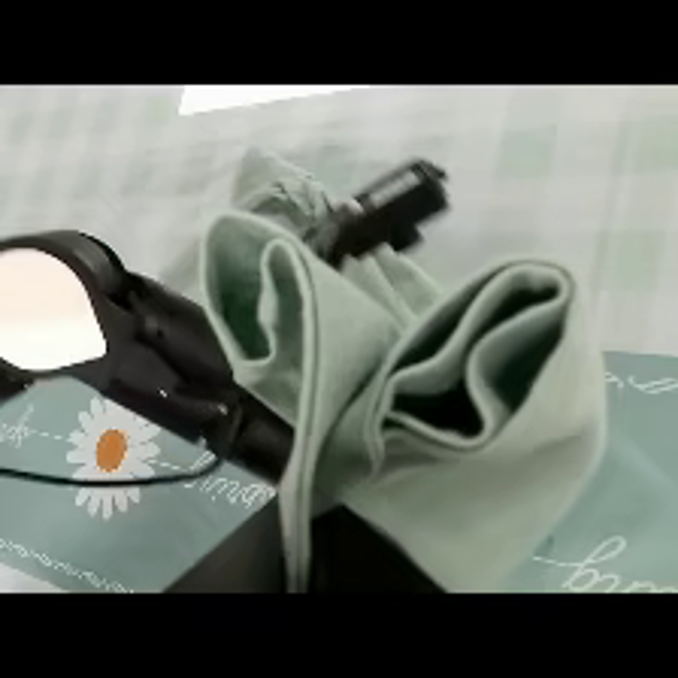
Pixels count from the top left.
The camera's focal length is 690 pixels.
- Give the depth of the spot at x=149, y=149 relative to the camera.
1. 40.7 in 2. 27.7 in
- 2
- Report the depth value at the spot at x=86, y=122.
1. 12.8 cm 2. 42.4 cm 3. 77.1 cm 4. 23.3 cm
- 3
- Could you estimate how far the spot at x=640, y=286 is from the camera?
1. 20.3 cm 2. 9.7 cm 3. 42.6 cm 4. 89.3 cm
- 3
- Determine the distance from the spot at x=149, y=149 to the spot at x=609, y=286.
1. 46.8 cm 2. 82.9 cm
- 1
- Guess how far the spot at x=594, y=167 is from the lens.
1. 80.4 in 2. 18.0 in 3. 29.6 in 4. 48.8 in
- 2
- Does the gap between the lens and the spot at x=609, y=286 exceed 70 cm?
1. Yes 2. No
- 2
